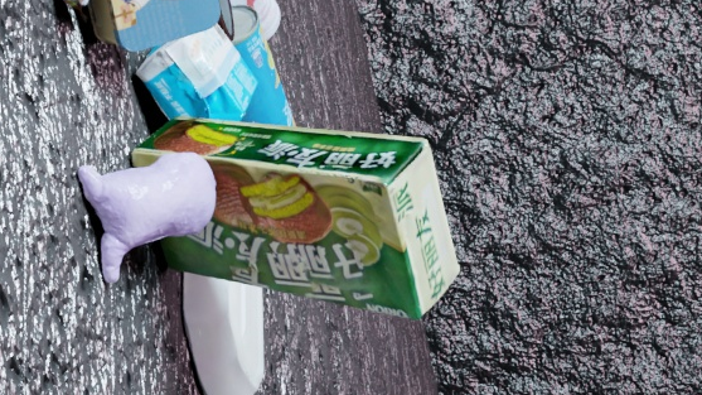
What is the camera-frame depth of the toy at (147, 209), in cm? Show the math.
Edge pixels: (87, 202), (212, 170)
Real span across the line of sight ≈ 9.0 cm
Apparent span = sqrt((212 - 87)^2 + (202 - 170)^2) = 129 px
Focal length ≈ 1160 px
Distance = focal length * real span / apparent span = 1160 * 9.0 / 129 = 80.9 cm
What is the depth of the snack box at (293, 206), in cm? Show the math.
Edge pixels: (134, 165), (441, 192)
Real span across the line of sight ≈ 22.9 cm
Apparent span = sqrt((441 - 134)^2 + (192 - 165)^2) = 308 px
Distance = focal length * real span / apparent span = 1160 * 22.9 / 308 = 86.2 cm
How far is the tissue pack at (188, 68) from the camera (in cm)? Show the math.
Edge pixels: (135, 74), (253, 75)
Real span across the line of sight ≈ 10.2 cm
Apparent span = sqrt((253 - 135)^2 + (75 - 74)^2) = 118 px
Distance = focal length * real span / apparent span = 1160 * 10.2 / 118 = 100.3 cm
